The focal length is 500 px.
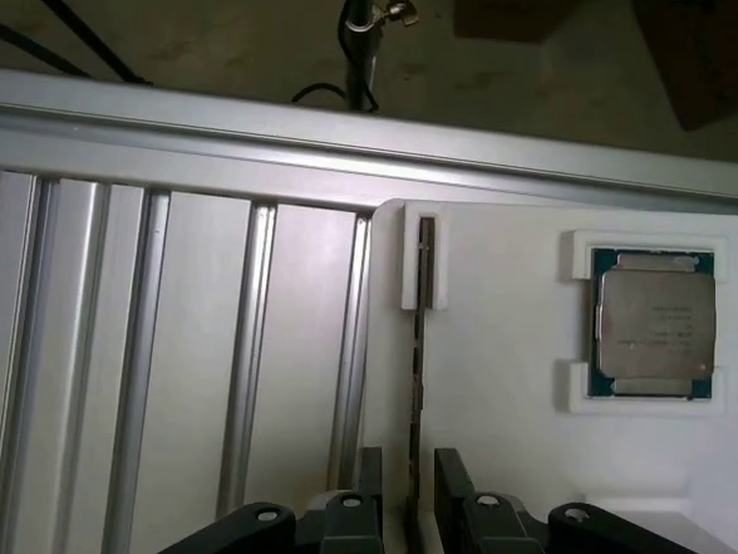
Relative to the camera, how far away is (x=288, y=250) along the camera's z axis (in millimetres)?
187

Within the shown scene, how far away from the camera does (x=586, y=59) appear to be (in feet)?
3.611

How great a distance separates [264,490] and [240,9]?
3.693 ft

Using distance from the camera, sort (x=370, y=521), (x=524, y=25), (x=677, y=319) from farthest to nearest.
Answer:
1. (x=524, y=25)
2. (x=677, y=319)
3. (x=370, y=521)

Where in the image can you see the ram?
(414, 349)

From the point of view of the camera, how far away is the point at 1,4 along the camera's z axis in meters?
1.032

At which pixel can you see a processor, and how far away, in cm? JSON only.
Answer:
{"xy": [655, 323], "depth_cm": 17.1}

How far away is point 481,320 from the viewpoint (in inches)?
7.13

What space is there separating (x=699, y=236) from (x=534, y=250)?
0.195 ft

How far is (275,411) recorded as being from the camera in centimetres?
18.5

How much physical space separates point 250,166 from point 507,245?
0.101m

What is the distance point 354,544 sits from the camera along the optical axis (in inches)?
3.24

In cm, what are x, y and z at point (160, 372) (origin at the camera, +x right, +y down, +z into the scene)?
(-7.7, 3.5, 18.3)

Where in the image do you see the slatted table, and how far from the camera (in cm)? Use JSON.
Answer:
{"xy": [161, 372], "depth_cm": 18.3}

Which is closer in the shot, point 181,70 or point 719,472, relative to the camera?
point 719,472

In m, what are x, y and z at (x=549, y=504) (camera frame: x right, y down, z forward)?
(0.066, 0.083, 0.179)

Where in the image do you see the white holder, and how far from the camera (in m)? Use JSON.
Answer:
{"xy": [498, 462], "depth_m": 0.179}

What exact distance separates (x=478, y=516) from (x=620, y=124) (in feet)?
3.935

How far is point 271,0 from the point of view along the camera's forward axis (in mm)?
1069

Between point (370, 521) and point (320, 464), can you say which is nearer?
point (370, 521)

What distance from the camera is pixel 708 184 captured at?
195 millimetres
